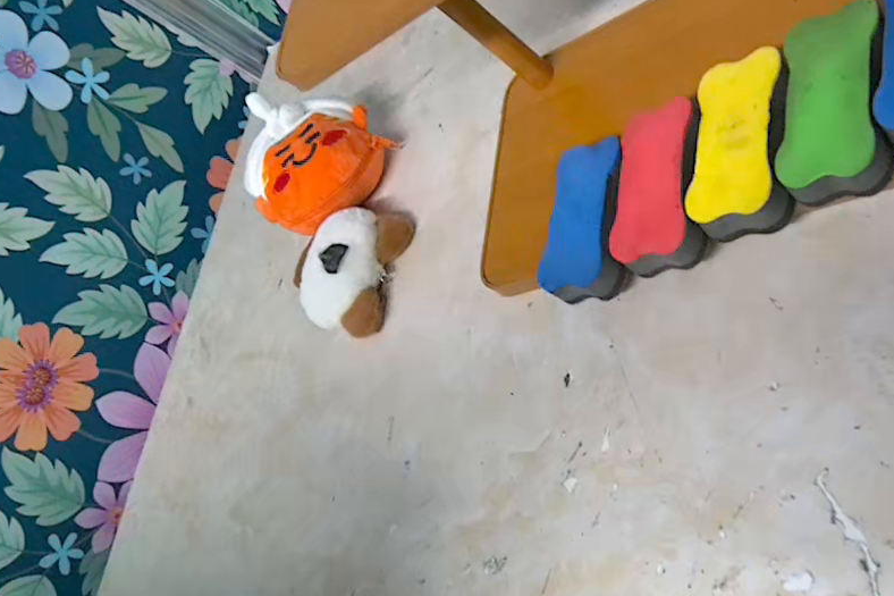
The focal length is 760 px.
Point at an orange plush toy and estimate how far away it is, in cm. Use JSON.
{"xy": [311, 156], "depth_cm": 50.6}
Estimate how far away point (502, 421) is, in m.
0.375
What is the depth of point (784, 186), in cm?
28.0
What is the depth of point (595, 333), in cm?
35.5
